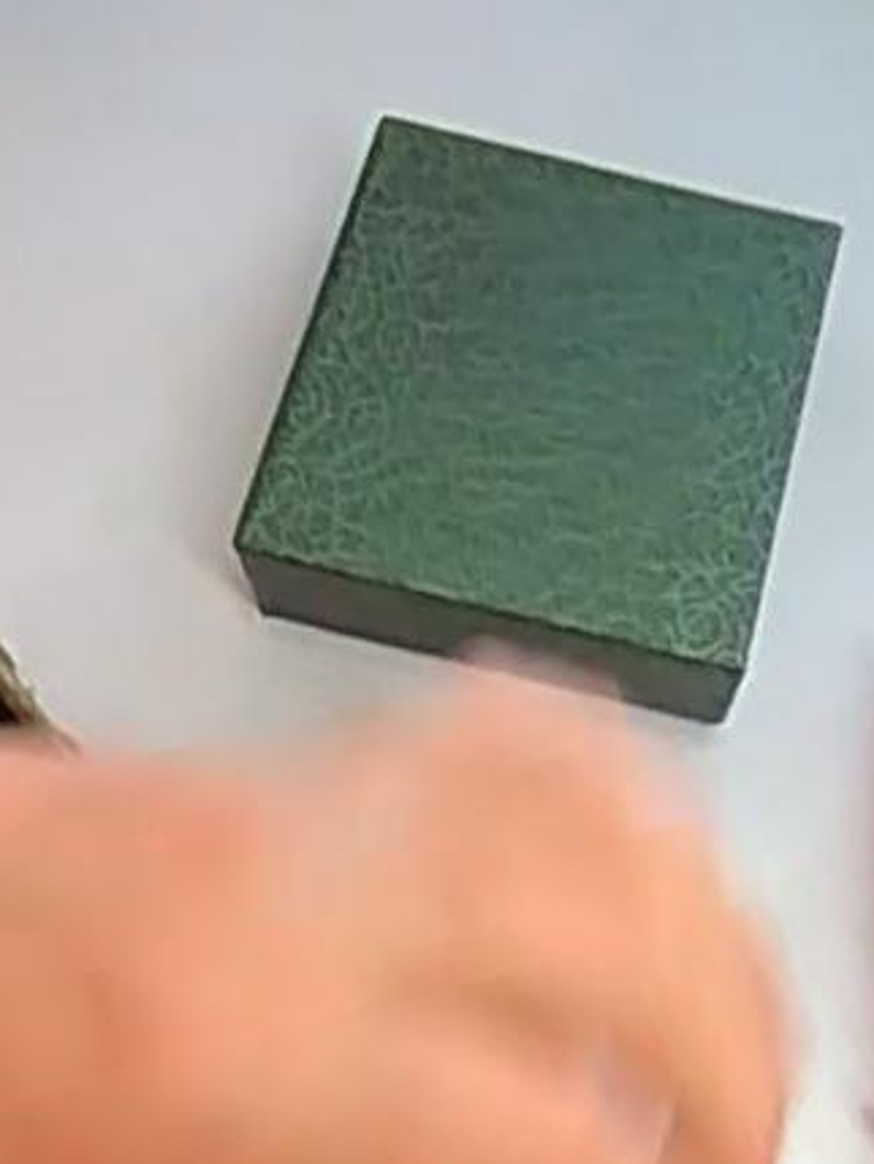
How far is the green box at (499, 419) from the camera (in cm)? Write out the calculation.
Edges: (289, 369), (786, 495)
True size ≈ 9.5 cm
Size in the image = √((786 - 289)² + (495 - 369)²) = 513 px
Focal length ≈ 1820 px
Depth = focal length · true size / size in the image = 1820 · 9.5 / 513 = 33.7 cm
